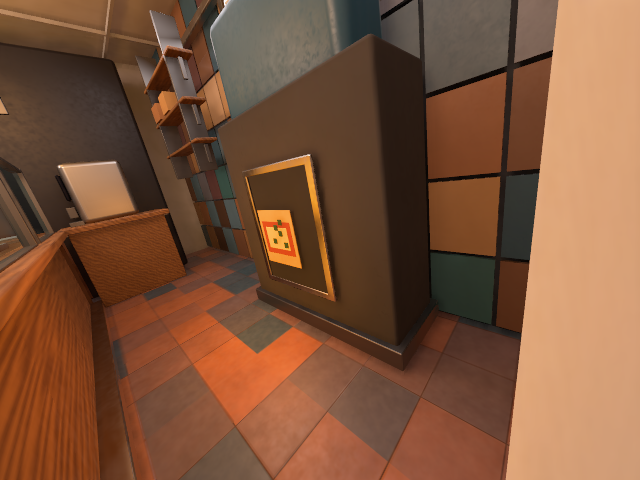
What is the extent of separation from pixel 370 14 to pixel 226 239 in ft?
11.347

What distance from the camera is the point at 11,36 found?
2618mm

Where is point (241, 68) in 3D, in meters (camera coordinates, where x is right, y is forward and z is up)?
(-0.502, 1.452, 1.096)

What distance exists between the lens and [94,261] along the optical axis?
8.396ft

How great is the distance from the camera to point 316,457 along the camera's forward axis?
3.042ft

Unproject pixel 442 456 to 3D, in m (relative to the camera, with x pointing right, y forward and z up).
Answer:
(0.465, 0.862, -0.822)

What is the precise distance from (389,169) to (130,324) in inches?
106.55

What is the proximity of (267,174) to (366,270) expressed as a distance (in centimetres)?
87.1

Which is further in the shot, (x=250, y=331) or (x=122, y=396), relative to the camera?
(x=250, y=331)

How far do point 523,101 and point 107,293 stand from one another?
396.7cm

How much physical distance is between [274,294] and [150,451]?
116.0 centimetres

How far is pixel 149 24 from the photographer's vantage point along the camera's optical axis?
280.9 centimetres

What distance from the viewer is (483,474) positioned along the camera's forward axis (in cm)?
79.7

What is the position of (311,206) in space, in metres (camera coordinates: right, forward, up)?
(-0.048, 1.289, 0.190)

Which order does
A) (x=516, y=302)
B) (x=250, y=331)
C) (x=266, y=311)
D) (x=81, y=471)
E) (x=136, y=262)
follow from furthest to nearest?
1. (x=136, y=262)
2. (x=266, y=311)
3. (x=250, y=331)
4. (x=516, y=302)
5. (x=81, y=471)

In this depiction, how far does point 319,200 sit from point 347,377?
3.237 ft

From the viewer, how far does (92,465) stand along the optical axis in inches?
34.98

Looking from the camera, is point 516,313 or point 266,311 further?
point 266,311

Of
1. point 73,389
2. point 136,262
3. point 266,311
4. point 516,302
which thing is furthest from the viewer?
point 136,262

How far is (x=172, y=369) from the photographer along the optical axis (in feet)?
5.039

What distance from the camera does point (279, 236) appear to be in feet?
5.136

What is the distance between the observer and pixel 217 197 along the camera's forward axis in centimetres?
351.3

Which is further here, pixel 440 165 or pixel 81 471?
pixel 440 165
